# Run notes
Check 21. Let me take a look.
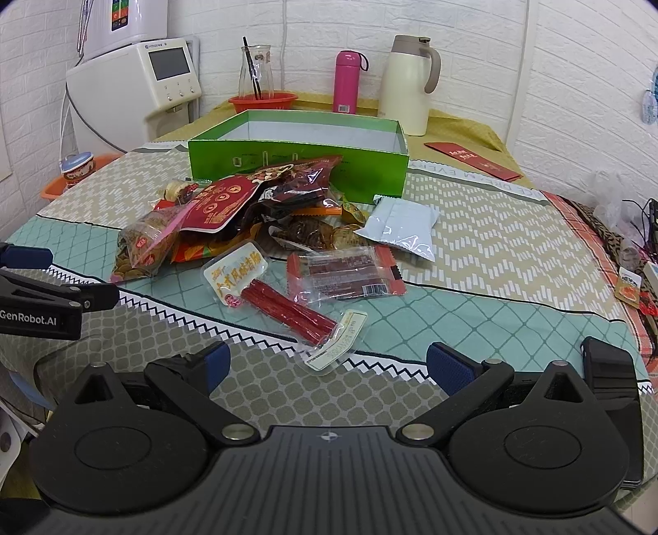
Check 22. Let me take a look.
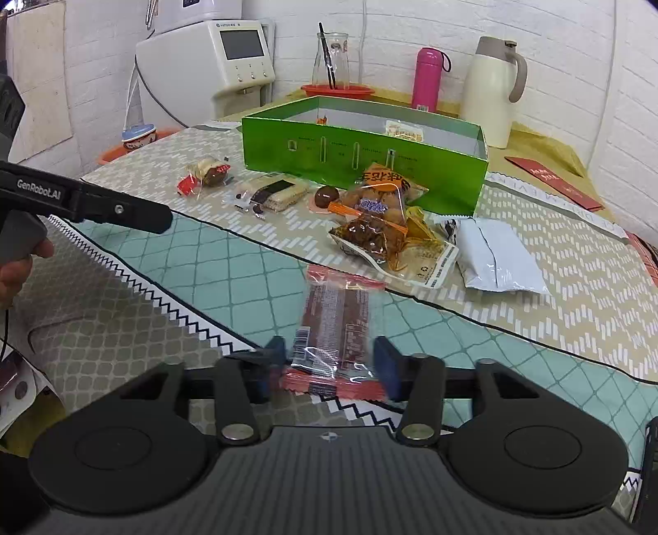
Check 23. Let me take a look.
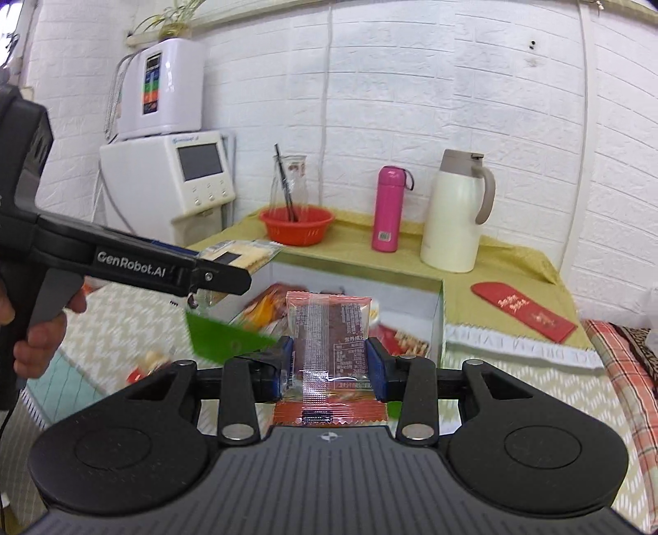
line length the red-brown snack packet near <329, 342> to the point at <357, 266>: 12.3 in
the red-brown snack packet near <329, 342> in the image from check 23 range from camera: 5.7 in
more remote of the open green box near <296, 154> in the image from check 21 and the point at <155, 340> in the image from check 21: The open green box near <296, 154> in the image from check 21
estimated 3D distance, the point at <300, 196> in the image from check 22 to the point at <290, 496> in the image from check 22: 11.2 in
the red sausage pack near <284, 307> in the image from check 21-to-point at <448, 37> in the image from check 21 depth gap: 14.7 in
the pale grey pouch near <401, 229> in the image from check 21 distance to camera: 11.1 in
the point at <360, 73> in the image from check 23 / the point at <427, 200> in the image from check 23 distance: 14.2 in
